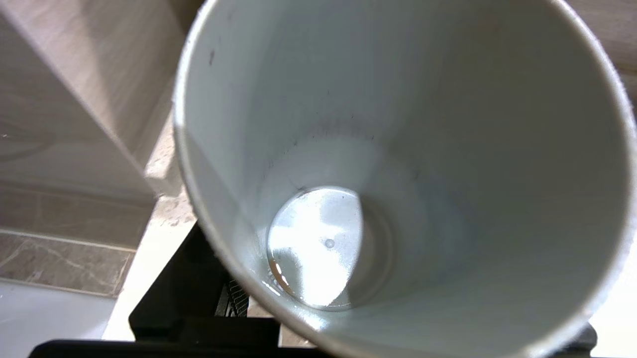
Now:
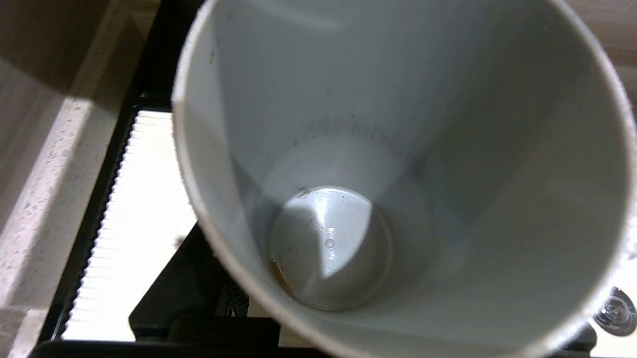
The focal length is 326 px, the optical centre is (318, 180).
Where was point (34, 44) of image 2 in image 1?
[181, 16]
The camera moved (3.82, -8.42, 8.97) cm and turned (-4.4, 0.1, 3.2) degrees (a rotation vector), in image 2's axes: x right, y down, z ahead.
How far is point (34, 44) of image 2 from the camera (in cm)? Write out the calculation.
Match in image 1: (181, 16)
Lens distortion: small
Without the rotation = (181, 16) rotated by (4.4, -0.1, -3.2) degrees = (164, -8)
Disparity in x = 164 − 34 = 130 px
Pixels from centre = 164 − 318 = -154 px
Depth = (focal length × move right − pixels from centre × move ahead) ÷ disparity = (326 × 3.82 − (-154) × 8.97) ÷ 130 = (1245.32 − (-1381.38)) ÷ 130 = 2626.7 ÷ 130 = 20.2 cm
